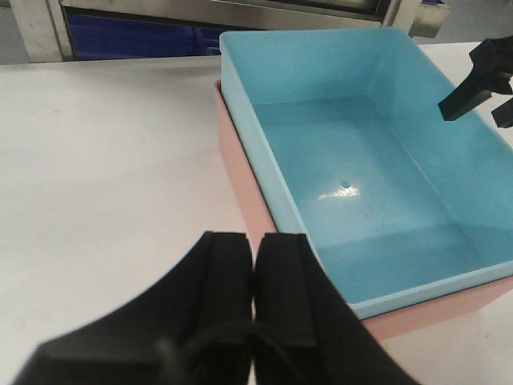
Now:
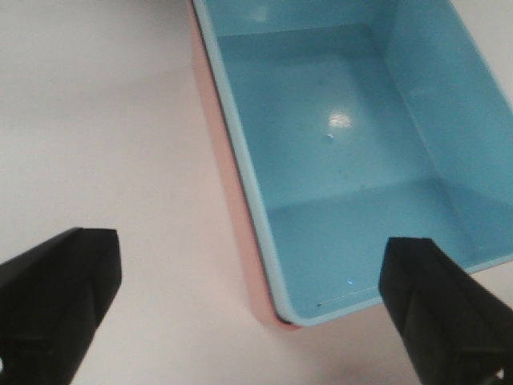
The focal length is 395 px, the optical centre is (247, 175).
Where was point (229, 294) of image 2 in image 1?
hidden
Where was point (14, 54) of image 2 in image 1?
[80, 146]
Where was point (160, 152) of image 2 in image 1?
[197, 214]
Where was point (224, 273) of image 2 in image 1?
hidden
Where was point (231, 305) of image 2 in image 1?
hidden
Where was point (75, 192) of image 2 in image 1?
[126, 247]
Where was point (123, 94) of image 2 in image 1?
[165, 171]
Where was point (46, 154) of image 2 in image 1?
[103, 218]
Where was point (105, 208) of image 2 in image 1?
[151, 260]
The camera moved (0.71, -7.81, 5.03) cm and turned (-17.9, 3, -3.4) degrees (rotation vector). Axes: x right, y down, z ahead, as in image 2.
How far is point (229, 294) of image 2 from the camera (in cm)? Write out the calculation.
In image 1: hidden, so can't triangulate
Depth by eye ≈ 35.1 cm
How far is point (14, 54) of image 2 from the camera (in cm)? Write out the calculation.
In image 1: (80, 146)
Lens distortion: small
Without the rotation = (80, 146) rotated by (17.9, -3, 3.4) degrees = (46, 0)
Disparity in y = 0 − 54 = -54 px
Pixels from centre = 0 − 175 = -175 px
Depth = (focal length × move down − pixels from centre × move ahead) ÷ disparity = (395 × (-7.81) − (-175) × 5.03) ÷ (-54) = (-3084.95 − (-880.25)) ÷ (-54) = -2204.7 ÷ (-54) = 40.8 cm
